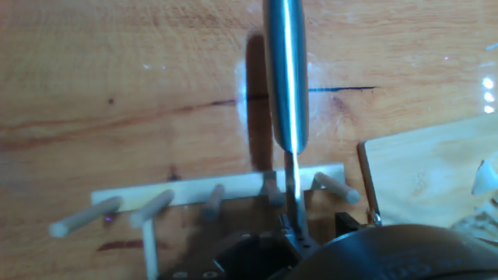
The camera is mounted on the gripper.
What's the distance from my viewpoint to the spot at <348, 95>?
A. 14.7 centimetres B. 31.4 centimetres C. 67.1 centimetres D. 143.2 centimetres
B
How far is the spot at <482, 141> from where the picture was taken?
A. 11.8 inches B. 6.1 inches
A
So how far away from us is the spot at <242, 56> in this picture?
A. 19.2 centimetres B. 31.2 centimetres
B
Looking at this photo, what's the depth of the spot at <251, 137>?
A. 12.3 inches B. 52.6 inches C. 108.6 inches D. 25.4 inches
A
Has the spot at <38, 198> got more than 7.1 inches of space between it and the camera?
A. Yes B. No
A
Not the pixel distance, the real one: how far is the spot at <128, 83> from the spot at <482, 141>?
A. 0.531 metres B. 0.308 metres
B
